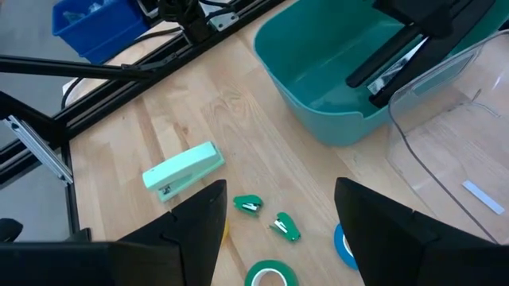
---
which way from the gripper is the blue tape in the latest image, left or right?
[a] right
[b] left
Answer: [a] right
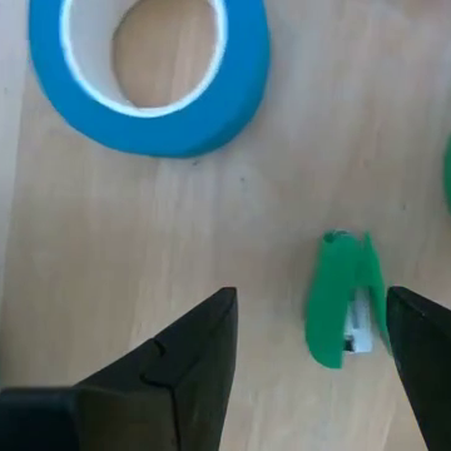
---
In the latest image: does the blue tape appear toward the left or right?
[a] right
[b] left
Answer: [b] left
